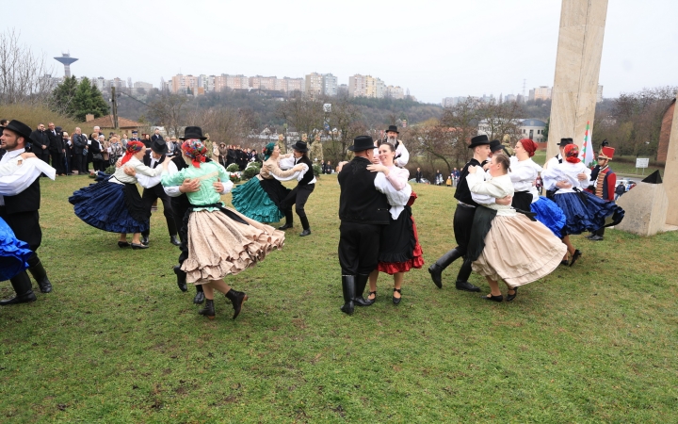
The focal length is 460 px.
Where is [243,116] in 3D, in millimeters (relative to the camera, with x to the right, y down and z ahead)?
(-11593, -11593, 56125)

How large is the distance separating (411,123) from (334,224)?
210 ft

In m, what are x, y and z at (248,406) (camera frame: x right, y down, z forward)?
(-0.66, 1.42, 3.38)

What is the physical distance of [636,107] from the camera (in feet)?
163

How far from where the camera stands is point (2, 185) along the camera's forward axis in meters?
4.88

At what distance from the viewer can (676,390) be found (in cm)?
383

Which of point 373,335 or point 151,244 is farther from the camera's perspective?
point 151,244

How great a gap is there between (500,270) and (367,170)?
196cm

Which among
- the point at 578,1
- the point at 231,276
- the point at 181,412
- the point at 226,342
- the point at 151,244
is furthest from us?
the point at 578,1

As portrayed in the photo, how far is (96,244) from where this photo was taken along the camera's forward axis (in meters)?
7.89

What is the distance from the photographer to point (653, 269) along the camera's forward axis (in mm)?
7227

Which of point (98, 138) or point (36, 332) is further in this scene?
point (98, 138)

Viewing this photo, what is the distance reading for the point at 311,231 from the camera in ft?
30.2

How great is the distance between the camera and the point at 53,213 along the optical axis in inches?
398

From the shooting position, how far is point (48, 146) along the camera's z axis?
49.6 ft

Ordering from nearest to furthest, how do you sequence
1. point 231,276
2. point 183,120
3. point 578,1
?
point 231,276
point 578,1
point 183,120

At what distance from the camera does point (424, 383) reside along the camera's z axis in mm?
3777

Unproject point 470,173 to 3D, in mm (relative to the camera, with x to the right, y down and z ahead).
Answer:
(1590, -462, 5602)

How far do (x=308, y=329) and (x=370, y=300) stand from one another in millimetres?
1045

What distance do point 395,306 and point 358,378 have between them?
5.69ft

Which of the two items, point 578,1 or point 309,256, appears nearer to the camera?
point 309,256

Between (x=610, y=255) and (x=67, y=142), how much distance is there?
17.1 m

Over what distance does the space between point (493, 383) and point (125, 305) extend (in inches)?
156
